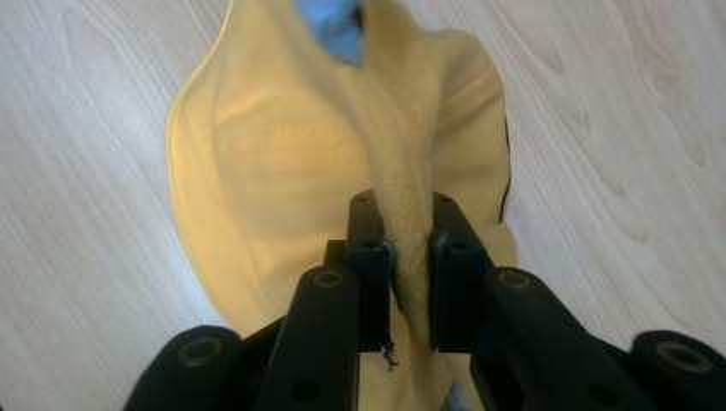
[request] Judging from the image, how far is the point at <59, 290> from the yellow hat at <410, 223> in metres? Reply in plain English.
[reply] Going straight from the point at <59, 290> to the yellow hat at <410, 223> covers 0.198 m.
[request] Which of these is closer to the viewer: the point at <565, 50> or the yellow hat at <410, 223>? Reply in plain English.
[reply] Between the point at <565, 50> and the yellow hat at <410, 223>, the one more in the foreground is the yellow hat at <410, 223>.
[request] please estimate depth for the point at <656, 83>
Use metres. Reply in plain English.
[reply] As far as I can tell, the point at <656, 83> is 0.229 m from the camera.
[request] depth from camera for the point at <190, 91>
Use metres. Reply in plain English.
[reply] The picture puts the point at <190, 91> at a depth of 0.190 m.
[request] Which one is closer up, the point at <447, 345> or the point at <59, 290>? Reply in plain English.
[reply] Weighing the point at <447, 345> against the point at <59, 290> for camera distance, the nearer is the point at <447, 345>.
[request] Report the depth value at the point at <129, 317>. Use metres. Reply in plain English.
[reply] The distance from the camera to the point at <129, 317> is 0.193 m.
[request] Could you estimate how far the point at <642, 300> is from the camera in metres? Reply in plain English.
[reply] Seen from the camera, the point at <642, 300> lies at a depth of 0.233 m.
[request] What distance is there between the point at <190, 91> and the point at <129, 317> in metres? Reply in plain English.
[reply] The distance from the point at <190, 91> to the point at <129, 317> is 0.122 m.
